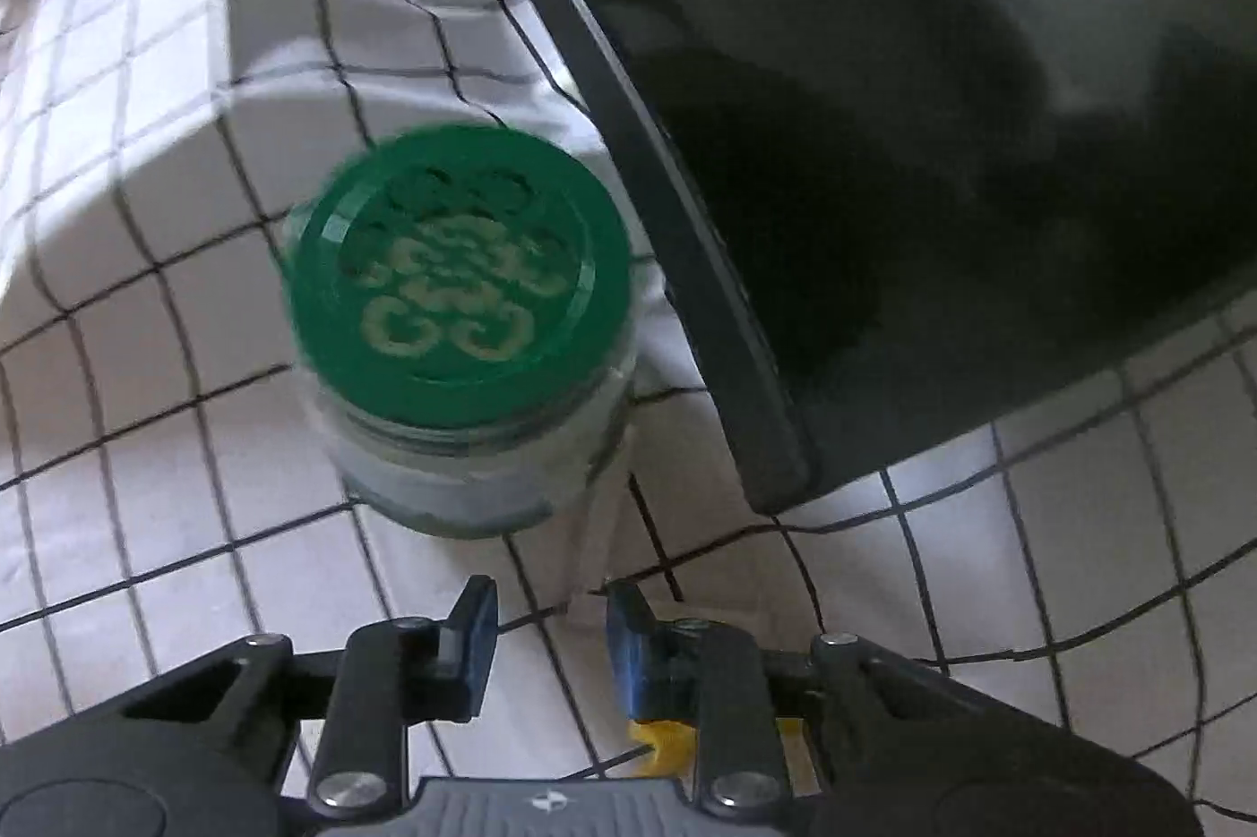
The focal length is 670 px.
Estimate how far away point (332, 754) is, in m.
0.061
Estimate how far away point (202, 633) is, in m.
0.182
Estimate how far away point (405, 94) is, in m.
0.179
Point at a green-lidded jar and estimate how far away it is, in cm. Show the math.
Location: (458, 274)
Opposite edges: (303, 356), (629, 303)
Apparent span = sqrt((629 - 303)^2 + (356 - 303)^2) = 330 px
Real span: about 6.3 cm
Depth = focal length * real span / apparent span = 670 * 6.3 / 330 = 12.8 cm
